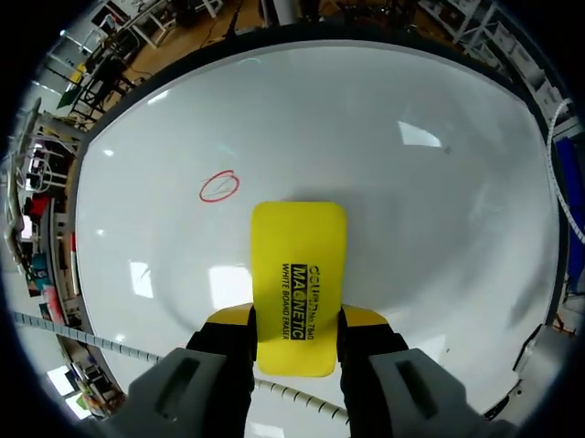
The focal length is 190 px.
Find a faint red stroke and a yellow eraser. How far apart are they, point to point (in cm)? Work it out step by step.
Faint red stroke: pixel (228, 173), depth ≈ 13.3 cm
Yellow eraser: pixel (297, 236), depth ≈ 9.5 cm
Gap in the image plane ≈ 6.7 cm
Depth gap = 13.3 − 9.5 = 3.8 cm
Total distance = √(gap in the image plane² + depth gap²) = √(6.7² + 3.8²) = 7.7 cm
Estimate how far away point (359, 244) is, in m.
0.12
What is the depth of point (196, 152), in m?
0.14
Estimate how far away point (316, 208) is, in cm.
9.6
